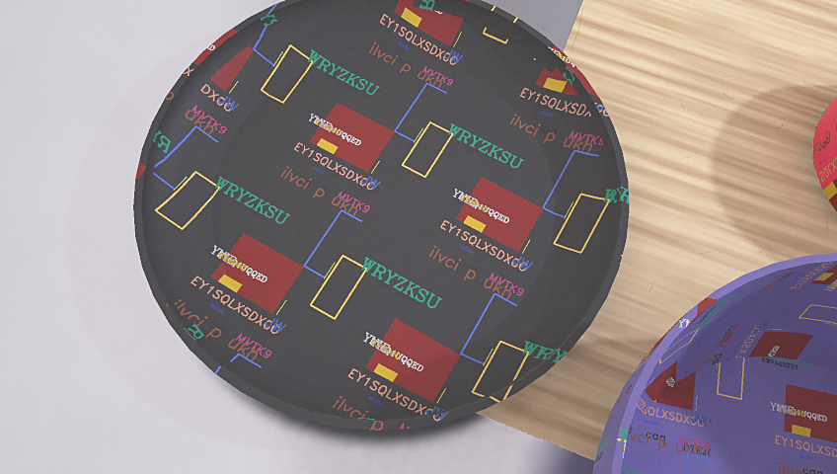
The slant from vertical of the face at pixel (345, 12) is 53 deg.
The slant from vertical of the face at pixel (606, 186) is 47 deg.
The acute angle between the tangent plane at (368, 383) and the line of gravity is 67 deg.
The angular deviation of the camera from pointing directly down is 22 deg.
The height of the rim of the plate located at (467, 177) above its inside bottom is 16 mm.
